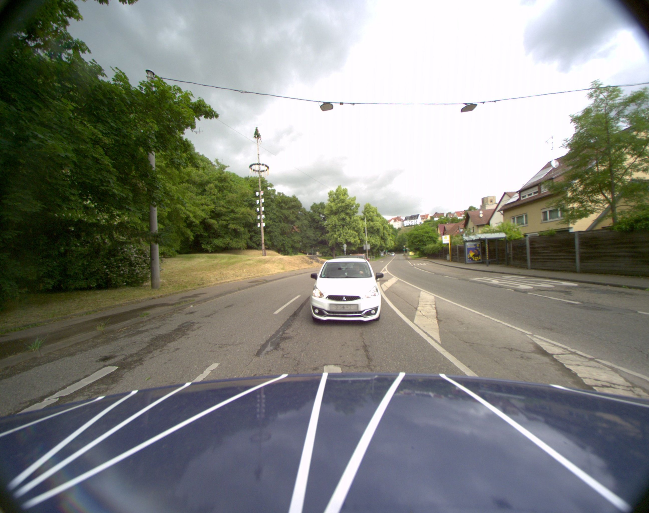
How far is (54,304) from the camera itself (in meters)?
7.88

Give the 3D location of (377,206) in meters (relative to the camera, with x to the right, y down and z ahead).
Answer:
(15.88, -16.07, 70.07)

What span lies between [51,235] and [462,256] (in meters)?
30.4

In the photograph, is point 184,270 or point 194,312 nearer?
point 194,312

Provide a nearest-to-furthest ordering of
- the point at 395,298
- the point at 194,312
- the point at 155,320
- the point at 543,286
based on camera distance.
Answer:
the point at 155,320 → the point at 194,312 → the point at 395,298 → the point at 543,286

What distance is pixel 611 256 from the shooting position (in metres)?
9.90

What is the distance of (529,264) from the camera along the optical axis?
1433 centimetres

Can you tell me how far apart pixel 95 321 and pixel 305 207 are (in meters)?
59.4

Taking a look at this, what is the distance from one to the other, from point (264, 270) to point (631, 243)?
2103 cm

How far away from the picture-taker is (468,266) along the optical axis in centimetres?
2063

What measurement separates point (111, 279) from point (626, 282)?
2074cm

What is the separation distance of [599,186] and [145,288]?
23497 millimetres

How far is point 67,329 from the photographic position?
560 cm

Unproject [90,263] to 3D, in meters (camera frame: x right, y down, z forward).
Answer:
(-8.50, 0.16, 8.22)

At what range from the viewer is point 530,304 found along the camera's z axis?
7.08m

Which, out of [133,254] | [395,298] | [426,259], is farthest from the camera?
[426,259]

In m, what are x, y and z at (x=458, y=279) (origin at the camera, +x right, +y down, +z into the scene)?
(7.95, 1.24, 13.69)

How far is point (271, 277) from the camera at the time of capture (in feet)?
56.5

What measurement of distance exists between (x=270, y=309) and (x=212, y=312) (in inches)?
70.4

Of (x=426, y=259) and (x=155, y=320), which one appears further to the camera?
(x=426, y=259)

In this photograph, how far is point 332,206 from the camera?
4477 cm

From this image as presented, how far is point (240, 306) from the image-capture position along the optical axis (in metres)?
8.07

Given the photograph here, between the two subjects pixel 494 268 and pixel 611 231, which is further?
pixel 494 268
